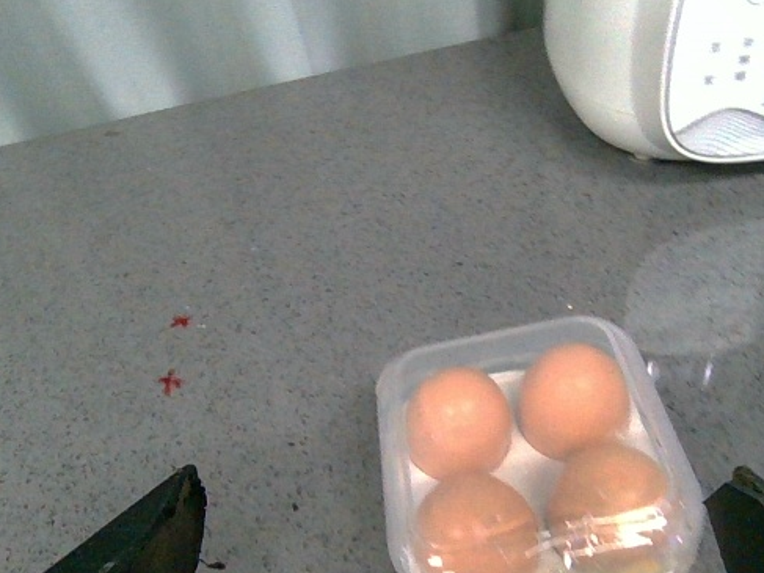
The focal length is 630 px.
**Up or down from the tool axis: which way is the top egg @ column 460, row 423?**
The gripper should go down.

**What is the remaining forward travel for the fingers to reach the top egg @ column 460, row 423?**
The top egg @ column 460, row 423 is 10.3 centimeters ahead.

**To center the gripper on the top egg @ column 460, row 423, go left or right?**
Easy: right.

